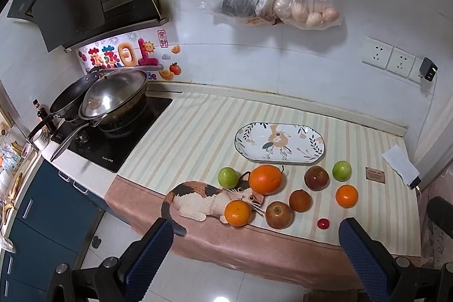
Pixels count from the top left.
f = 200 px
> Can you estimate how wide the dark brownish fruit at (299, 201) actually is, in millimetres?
60 millimetres.
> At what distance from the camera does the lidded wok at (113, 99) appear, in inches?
21.7 inches.
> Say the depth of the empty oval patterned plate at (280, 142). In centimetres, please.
63.3 centimetres.
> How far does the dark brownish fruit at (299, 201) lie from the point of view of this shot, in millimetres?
472 millimetres.
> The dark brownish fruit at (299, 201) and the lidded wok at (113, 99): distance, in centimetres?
67.7 centimetres.
